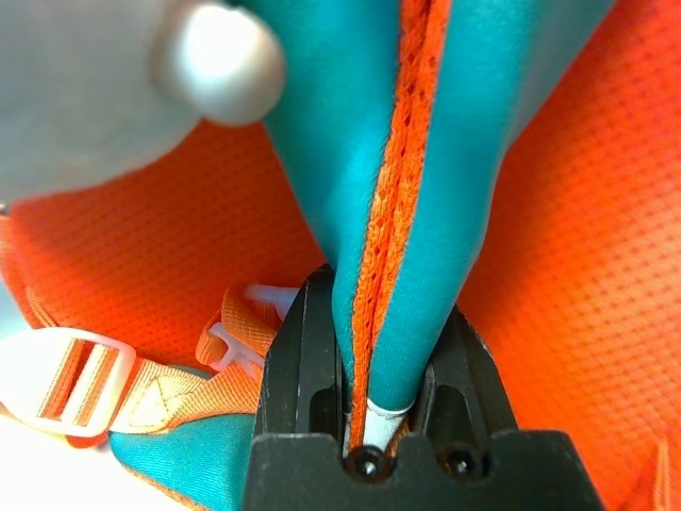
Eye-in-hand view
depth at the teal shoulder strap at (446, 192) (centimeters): 7
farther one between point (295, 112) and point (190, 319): point (190, 319)
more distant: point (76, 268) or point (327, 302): point (76, 268)
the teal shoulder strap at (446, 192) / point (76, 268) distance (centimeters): 12
